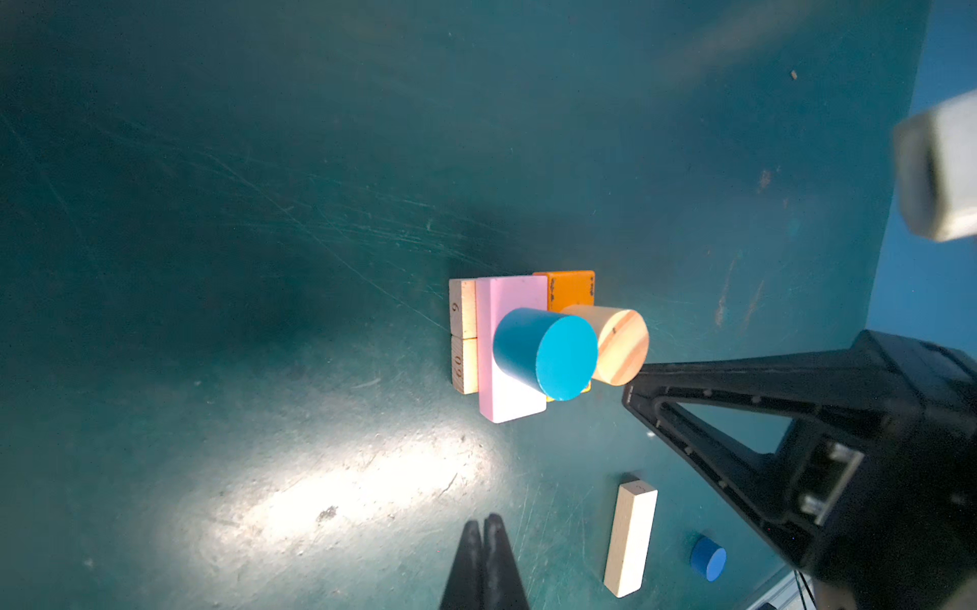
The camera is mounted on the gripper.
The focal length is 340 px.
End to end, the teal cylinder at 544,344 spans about 4.2 centimeters.
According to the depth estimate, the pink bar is 15.5 centimeters from the camera.
